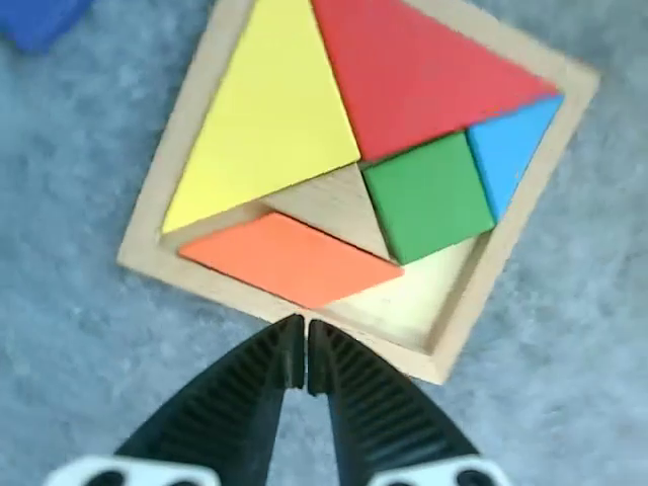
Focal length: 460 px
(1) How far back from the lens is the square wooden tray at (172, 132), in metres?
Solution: 0.143
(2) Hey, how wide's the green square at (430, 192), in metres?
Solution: 0.036
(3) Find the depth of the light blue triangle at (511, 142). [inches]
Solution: 5.9
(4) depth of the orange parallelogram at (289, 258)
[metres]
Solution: 0.152
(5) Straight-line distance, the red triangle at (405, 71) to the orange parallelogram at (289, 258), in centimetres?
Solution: 7.0
